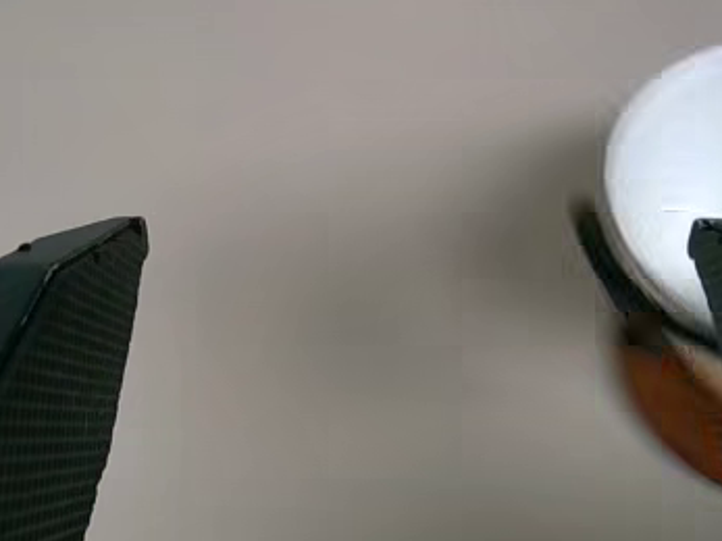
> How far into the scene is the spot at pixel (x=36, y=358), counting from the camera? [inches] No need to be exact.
~3 in.
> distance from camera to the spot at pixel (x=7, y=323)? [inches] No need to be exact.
~3 in.
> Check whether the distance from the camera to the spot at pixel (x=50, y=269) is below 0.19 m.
Yes.
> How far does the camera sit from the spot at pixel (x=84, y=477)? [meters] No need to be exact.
~0.08 m.
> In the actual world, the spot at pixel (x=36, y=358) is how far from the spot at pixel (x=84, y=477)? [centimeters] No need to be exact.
~2 cm.
